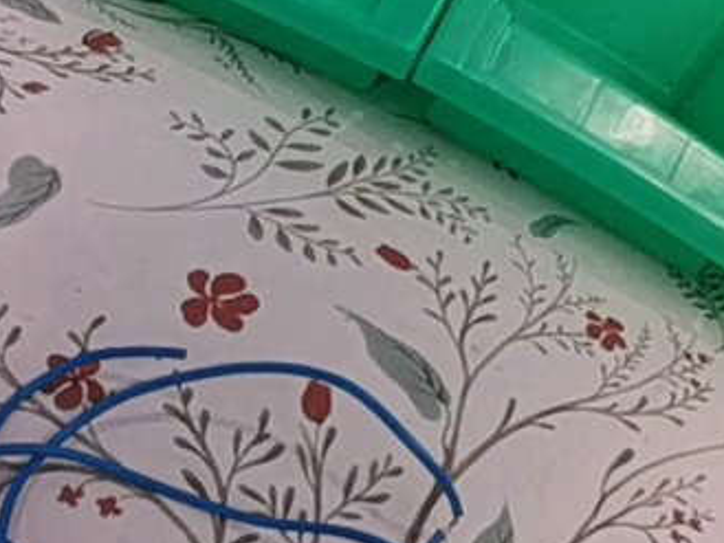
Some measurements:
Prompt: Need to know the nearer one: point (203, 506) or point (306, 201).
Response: point (203, 506)

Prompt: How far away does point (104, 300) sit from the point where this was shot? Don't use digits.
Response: fourteen centimetres

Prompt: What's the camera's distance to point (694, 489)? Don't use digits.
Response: seventeen centimetres

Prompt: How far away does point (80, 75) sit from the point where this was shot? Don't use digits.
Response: eighteen centimetres

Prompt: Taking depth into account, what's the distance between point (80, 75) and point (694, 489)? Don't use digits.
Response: nineteen centimetres

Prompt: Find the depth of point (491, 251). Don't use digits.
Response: twenty centimetres

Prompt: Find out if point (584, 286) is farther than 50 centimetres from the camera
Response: nope

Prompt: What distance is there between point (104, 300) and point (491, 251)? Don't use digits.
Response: ten centimetres

